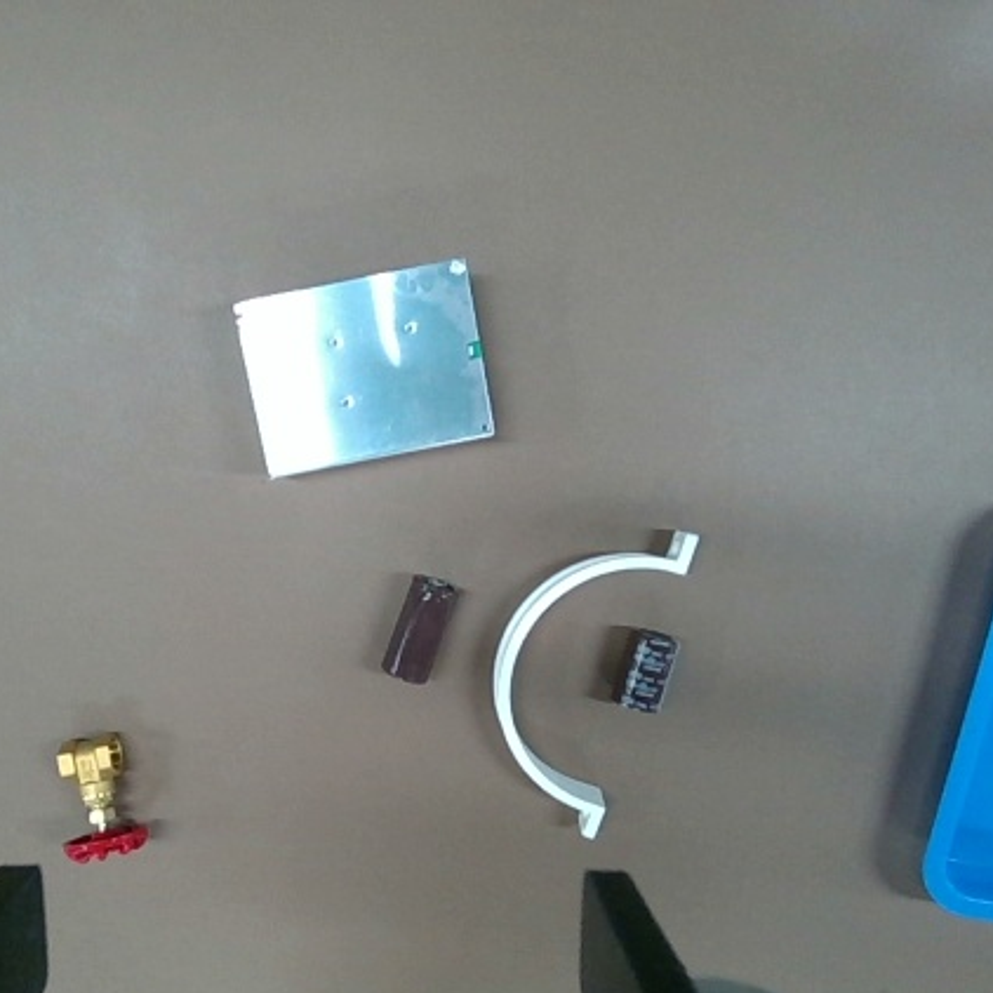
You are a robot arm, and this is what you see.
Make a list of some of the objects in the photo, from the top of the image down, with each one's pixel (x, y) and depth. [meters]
silver metal plate: [356, 370], 0.510 m
brass valve: [97, 761], 0.570 m

